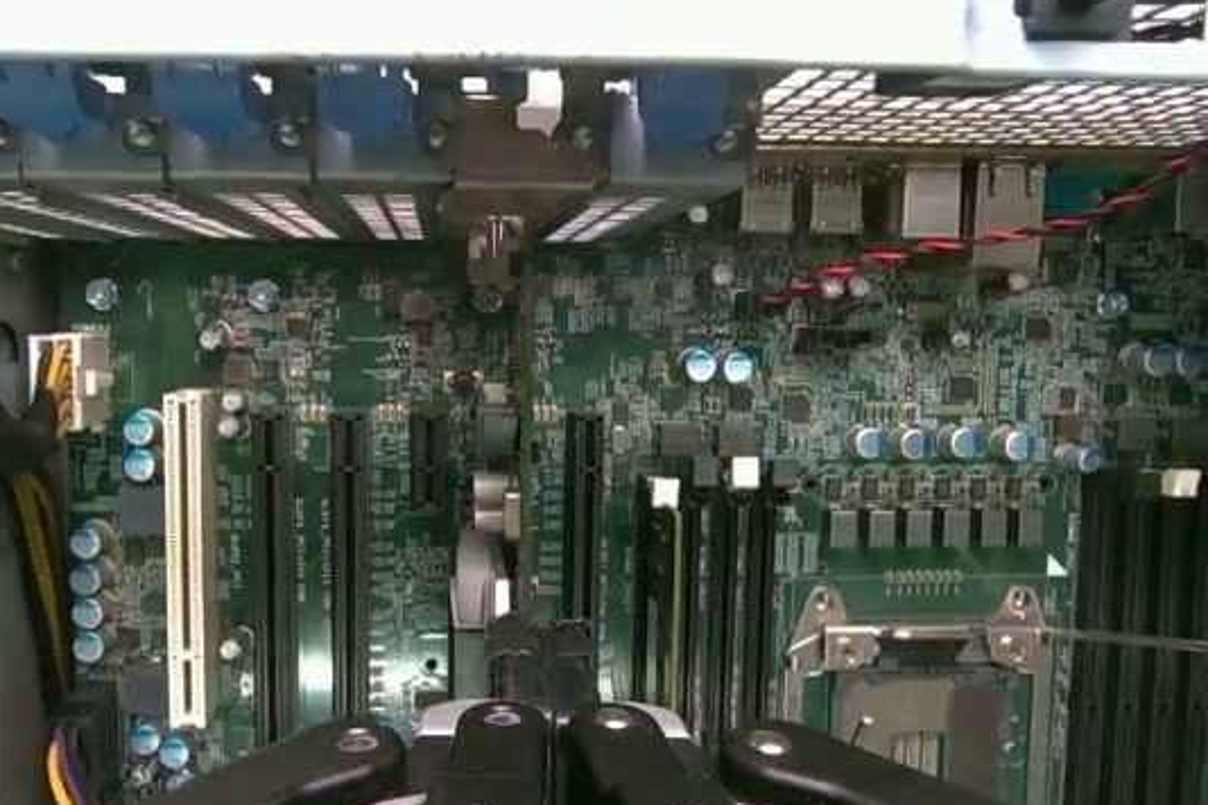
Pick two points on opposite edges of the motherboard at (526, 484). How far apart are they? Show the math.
Actual span ≈ 27.7 cm
Endpoints: (70, 475), (1088, 497)
Apparent span = √((1088 − 70)² + (497 − 475)²) = 1018 px
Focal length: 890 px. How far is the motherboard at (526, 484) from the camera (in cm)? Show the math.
Depth = focal length × actual span / apparent span = 890 × 27.7 / 1018 = 24.2 cm
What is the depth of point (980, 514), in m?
0.240
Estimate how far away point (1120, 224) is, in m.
0.236
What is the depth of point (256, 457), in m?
0.225
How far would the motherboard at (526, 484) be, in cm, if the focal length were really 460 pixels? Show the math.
Depth = focal length × actual span / apparent span = 460 × 27.7 / 1018 = 12.5 cm
